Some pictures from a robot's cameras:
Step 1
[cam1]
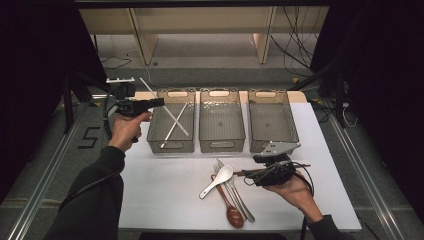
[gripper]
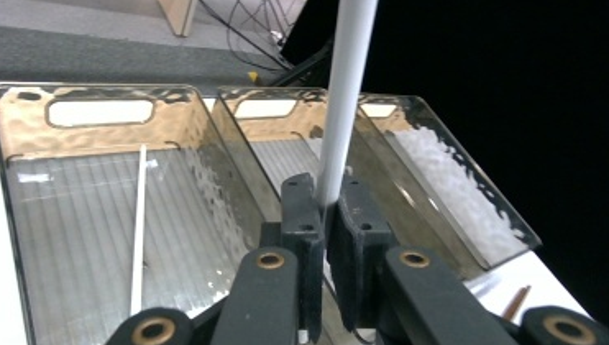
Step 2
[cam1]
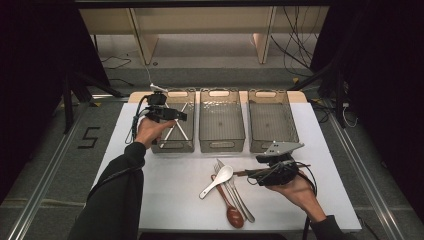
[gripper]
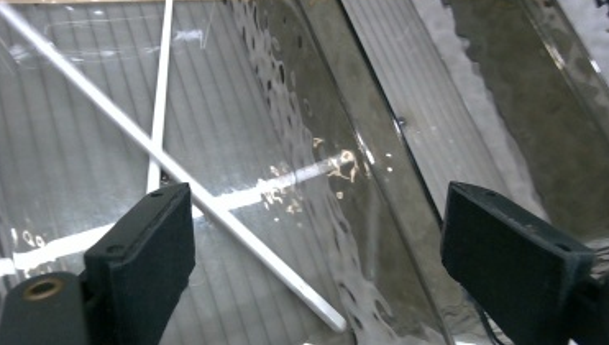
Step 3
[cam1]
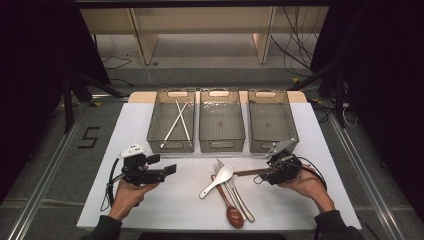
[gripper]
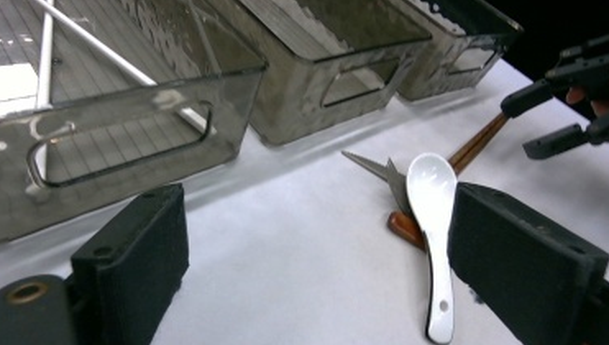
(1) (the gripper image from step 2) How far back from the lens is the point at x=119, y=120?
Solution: 0.195 m
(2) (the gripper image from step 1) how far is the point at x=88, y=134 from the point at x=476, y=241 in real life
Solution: 0.492 m
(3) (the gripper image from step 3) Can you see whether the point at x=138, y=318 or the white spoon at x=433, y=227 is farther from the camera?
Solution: the white spoon at x=433, y=227
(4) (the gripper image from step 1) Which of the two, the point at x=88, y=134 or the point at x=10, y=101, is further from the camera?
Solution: the point at x=88, y=134
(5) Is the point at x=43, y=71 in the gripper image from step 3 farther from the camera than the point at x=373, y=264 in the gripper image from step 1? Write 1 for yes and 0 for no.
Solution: 1
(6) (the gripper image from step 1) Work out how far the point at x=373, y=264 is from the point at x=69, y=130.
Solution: 0.316 m
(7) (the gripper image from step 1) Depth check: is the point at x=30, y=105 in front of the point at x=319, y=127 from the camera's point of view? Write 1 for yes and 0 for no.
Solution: 1
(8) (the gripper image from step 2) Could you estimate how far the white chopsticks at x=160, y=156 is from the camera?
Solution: 0.194 m
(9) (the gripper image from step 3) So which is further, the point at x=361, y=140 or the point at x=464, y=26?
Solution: the point at x=464, y=26
